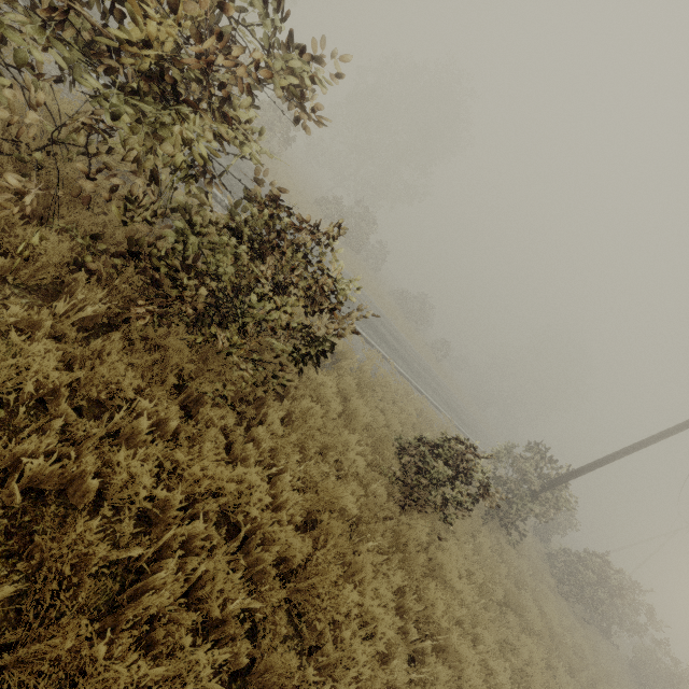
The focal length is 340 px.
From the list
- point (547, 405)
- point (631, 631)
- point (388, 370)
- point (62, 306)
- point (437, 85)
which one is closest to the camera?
point (62, 306)

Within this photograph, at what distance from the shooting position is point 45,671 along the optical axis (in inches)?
66.9

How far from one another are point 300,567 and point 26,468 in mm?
3076

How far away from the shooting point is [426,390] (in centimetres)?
1856

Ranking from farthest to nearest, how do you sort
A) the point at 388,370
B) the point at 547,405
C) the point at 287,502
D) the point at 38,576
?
the point at 547,405
the point at 388,370
the point at 287,502
the point at 38,576

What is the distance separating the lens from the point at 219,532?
138 inches

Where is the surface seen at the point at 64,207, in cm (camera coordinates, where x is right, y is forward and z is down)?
(-299, 368, -146)

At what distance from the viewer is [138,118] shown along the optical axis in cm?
283

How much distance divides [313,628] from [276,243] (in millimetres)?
4089

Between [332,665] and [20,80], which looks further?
[20,80]

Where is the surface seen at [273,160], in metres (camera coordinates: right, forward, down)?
(-4.16, 20.34, -10.84)

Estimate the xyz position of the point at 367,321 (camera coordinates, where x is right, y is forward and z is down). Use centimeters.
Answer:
(103, 1538, -103)

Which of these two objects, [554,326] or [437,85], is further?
[554,326]

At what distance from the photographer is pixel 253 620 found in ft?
10.7

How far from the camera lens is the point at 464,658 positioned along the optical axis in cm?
498

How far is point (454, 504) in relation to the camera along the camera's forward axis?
23.9 ft

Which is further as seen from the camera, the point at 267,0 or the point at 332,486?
the point at 332,486

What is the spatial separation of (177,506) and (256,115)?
477 centimetres

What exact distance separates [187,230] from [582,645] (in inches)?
663

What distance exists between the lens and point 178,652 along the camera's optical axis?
230cm

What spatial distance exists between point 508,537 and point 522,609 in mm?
4155
